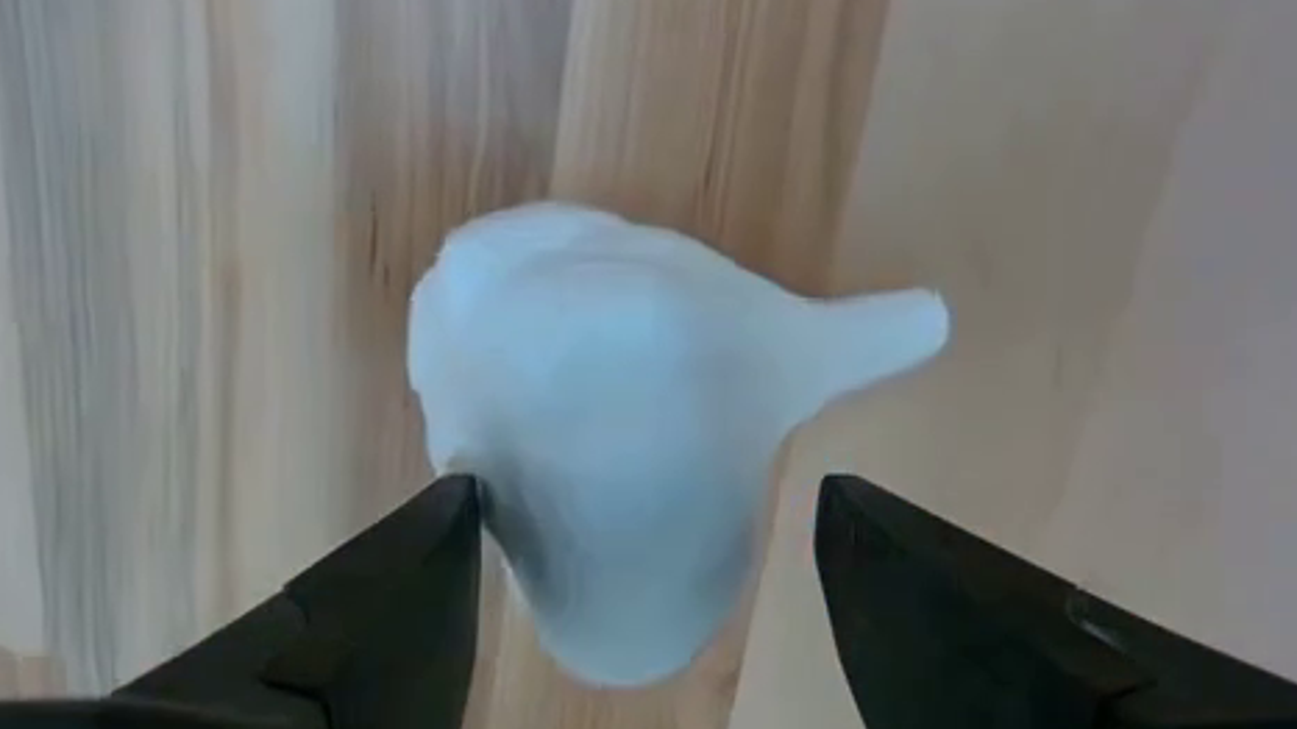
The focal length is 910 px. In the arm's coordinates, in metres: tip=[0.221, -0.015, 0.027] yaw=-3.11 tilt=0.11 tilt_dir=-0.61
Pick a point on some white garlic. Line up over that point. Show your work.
White garlic: at (624, 468)
Going straight down, the gripper lands at: (648, 520)
Gap right in the image ≈ -0.003 m
Gap up in the image ≈ 0.006 m
Image right, in the arm's axes = (cos(yaw), sin(yaw)) = (cos(-3.11), sin(-3.11)) = (-1.000, -0.032)
Image up, in the arm's axes = (-sin(yaw), cos(yaw)) = (0.032, -1.000)
Move = gap right · image right + gap up · image up = -0.003 · (-1.000, -0.032) + 0.006 · (0.032, -1.000) = (0.003, -0.006) m
Target = tip + move = (0.221, -0.015) + (0.003, -0.006) = (0.224, -0.021) m
Distance to move = √(0.003² + (-0.006)²) = 0.007 m
Lined up before the move (within 0.02 m)? 0.007 < 0.02, so yes
